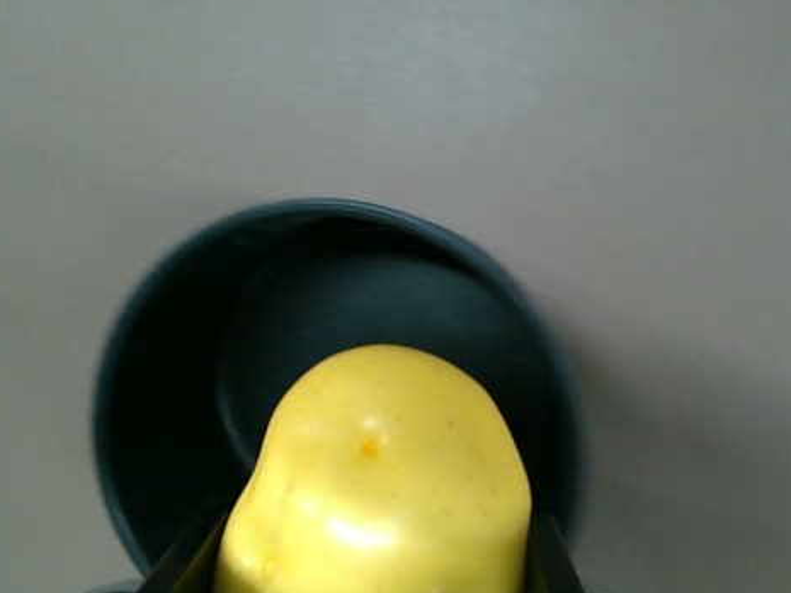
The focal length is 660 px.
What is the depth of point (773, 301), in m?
0.269
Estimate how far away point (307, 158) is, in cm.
29.1
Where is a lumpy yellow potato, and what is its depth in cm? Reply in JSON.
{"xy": [376, 529], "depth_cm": 12.7}
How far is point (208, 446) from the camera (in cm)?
28.5
